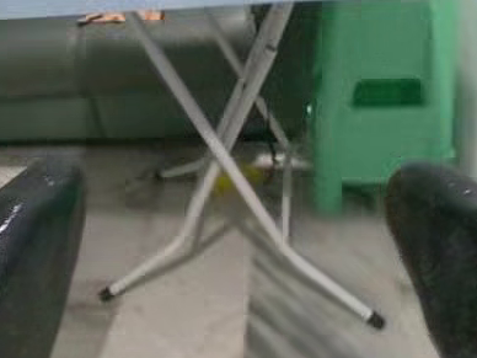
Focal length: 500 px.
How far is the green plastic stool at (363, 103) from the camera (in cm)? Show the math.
Physical span ≈ 31.2 cm
Edges: (314, 103), (454, 103)
Span in pixels = 454 − 314 = 140 px
Distance from the camera = focal length × physical span / span in pixels = 500 × 31.2 / 140 = 111.4 cm
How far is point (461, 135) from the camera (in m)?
1.18
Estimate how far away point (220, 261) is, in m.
1.18
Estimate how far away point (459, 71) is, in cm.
117.6
